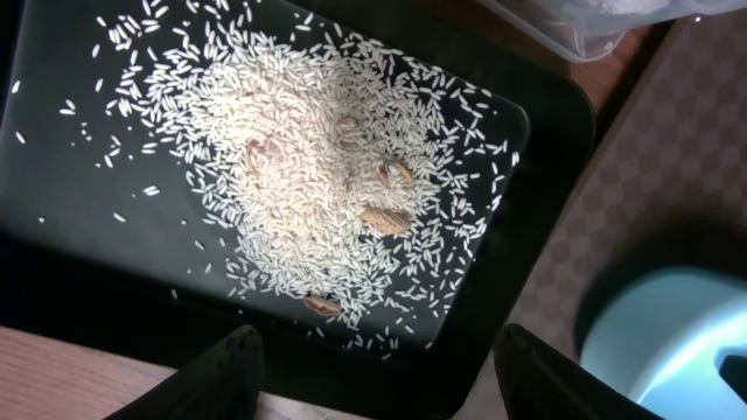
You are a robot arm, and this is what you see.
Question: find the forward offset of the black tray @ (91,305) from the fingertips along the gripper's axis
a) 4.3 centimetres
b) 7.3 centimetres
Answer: b)

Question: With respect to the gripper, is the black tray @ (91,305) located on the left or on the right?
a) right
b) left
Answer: b)

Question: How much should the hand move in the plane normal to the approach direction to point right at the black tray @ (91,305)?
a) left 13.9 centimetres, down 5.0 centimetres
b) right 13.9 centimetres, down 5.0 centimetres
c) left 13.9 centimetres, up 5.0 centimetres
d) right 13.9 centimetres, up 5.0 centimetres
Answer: a)

